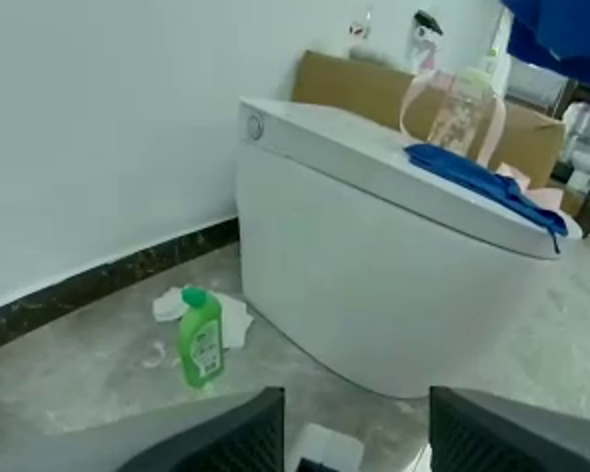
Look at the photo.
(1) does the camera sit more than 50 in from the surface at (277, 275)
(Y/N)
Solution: N.
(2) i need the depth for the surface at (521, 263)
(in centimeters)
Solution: Depth: 34.6 cm.
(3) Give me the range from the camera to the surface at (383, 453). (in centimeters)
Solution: I'd estimate 48.8 cm.
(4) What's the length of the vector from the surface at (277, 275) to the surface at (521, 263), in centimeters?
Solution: The distance is about 48.0 cm.
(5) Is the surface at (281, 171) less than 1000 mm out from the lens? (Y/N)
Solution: Y.
